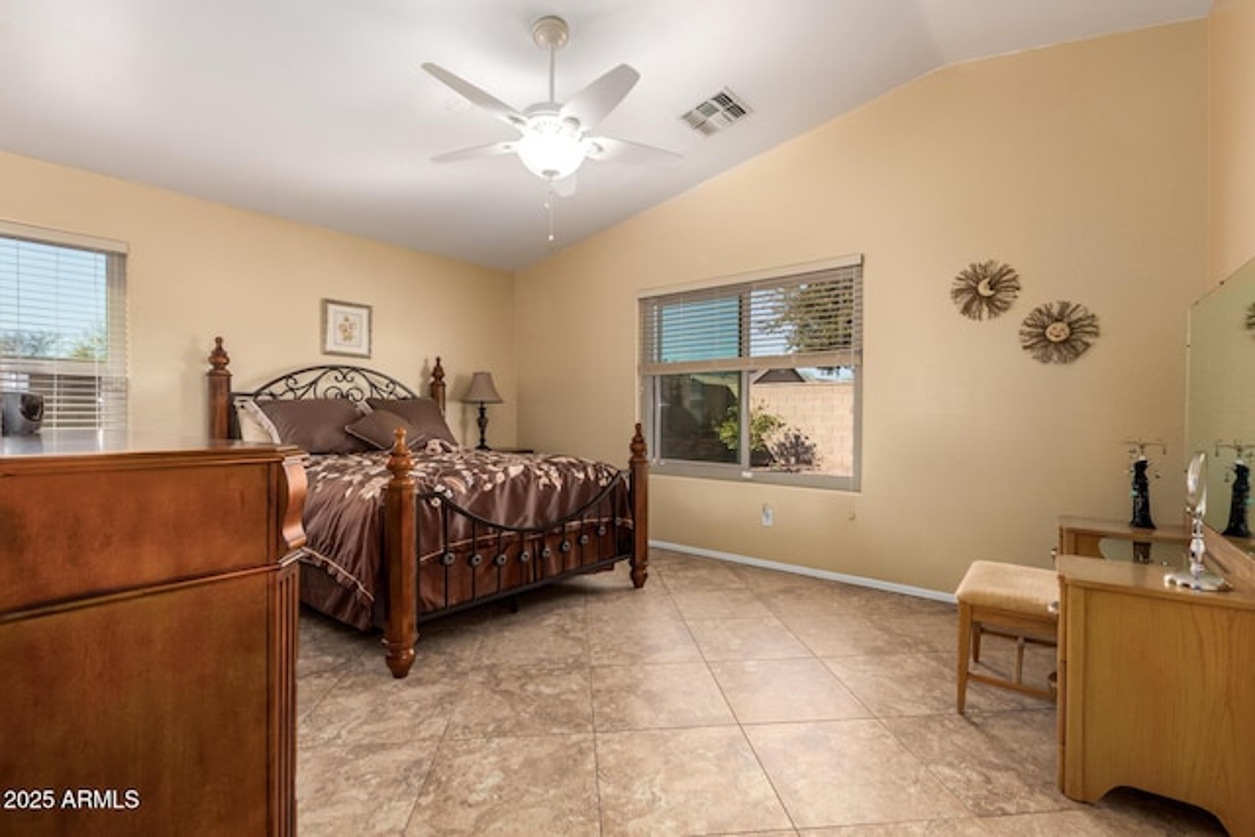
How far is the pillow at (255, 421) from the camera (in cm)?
350.6
